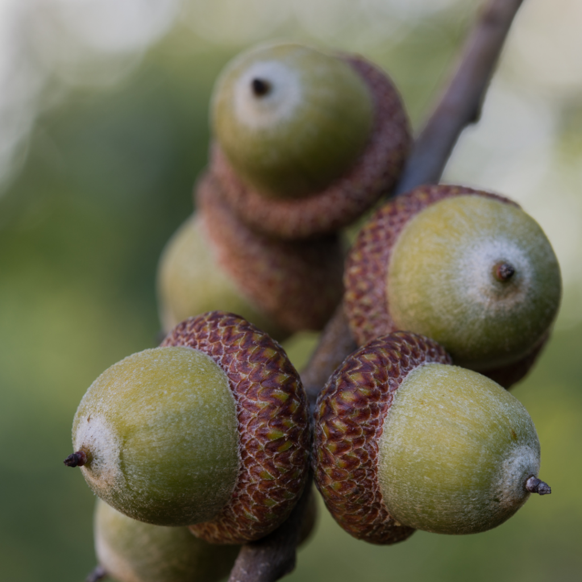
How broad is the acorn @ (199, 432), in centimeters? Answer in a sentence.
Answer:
The acorn @ (199, 432) measures 1.9 cm across.
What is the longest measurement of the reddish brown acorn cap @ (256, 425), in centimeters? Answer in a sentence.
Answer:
The longest visible dimension of the reddish brown acorn cap @ (256, 425) is 1.9 cm.
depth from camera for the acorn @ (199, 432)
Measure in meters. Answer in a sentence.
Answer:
The acorn @ (199, 432) has a depth from the camera of 0.069 m.
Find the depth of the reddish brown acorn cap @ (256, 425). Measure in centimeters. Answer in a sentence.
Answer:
The reddish brown acorn cap @ (256, 425) lies at roughly 7.2 cm from the camera.
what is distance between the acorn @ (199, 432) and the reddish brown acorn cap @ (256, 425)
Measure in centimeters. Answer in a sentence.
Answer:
distance from the acorn @ (199, 432) to the reddish brown acorn cap @ (256, 425) is roughly 0.5 cm
